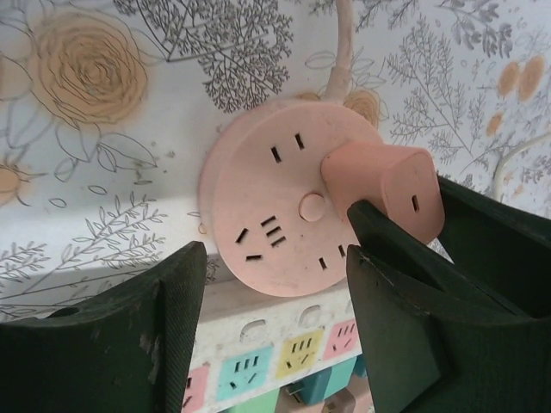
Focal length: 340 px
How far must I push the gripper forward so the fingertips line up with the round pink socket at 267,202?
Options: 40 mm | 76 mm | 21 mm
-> 21 mm
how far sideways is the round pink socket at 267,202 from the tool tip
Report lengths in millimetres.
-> 4 mm left
